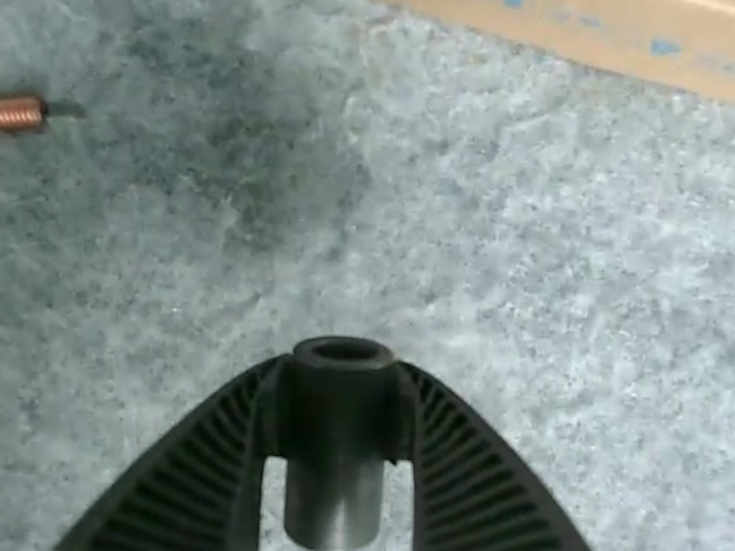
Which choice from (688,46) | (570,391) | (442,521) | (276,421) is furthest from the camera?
(570,391)

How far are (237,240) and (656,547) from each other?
6.32 inches

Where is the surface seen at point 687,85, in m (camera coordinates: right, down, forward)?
(0.100, -0.060, 0.198)

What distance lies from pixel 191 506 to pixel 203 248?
0.381 ft

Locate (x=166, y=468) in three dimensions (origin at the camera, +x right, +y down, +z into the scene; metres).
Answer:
(-0.029, 0.028, 0.094)

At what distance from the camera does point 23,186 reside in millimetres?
193

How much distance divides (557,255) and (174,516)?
14.6 centimetres

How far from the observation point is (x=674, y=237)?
20.1cm

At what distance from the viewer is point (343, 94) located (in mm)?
197

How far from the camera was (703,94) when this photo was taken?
20.3 cm

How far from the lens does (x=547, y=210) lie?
199 millimetres

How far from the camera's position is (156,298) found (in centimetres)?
19.4

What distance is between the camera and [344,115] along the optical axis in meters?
0.197

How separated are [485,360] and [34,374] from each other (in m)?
0.135

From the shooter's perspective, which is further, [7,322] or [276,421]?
[7,322]

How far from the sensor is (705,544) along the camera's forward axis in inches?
7.90

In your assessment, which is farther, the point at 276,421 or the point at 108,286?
the point at 108,286

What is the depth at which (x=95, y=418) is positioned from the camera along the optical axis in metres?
0.193

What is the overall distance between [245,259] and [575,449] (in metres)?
0.117

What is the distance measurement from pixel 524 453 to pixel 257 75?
143mm

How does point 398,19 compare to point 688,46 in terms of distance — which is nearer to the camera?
point 688,46

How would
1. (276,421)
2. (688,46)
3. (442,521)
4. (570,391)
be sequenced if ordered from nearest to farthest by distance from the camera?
(442,521) < (276,421) < (688,46) < (570,391)

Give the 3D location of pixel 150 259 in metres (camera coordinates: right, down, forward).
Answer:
(-0.066, -0.005, 0.194)
